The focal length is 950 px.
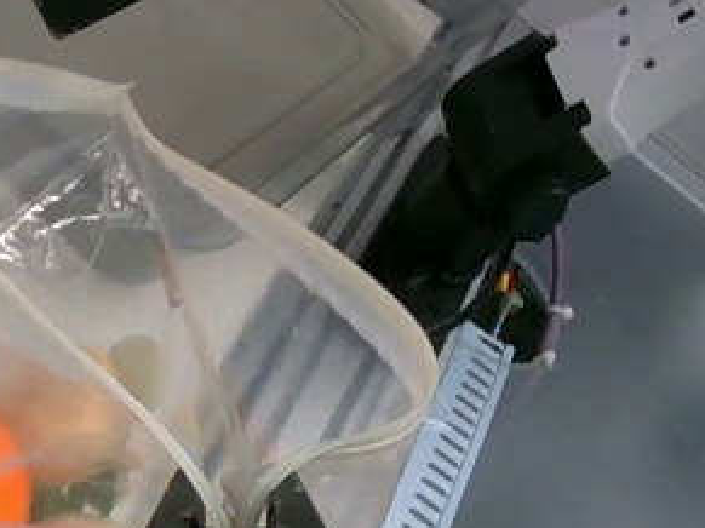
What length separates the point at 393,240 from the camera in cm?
59.8

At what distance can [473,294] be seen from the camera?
24.07 inches

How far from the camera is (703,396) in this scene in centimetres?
69.9

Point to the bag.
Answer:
(76,245)

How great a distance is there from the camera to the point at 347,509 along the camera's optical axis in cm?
48.5

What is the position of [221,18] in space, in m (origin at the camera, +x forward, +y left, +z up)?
(0.643, 0.088, 0.162)

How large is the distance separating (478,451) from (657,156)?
38.8 cm

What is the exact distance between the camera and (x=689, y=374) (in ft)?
2.306

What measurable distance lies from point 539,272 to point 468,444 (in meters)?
0.164

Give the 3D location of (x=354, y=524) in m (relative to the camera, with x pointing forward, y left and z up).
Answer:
(0.483, -0.001, -0.135)

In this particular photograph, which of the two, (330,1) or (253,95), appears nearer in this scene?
(253,95)

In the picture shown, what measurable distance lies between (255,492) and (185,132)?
461mm

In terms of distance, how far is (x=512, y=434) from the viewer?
0.578 meters

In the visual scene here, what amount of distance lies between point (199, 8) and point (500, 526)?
380mm

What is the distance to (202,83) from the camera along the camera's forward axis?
599 millimetres

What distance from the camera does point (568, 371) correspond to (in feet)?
2.085
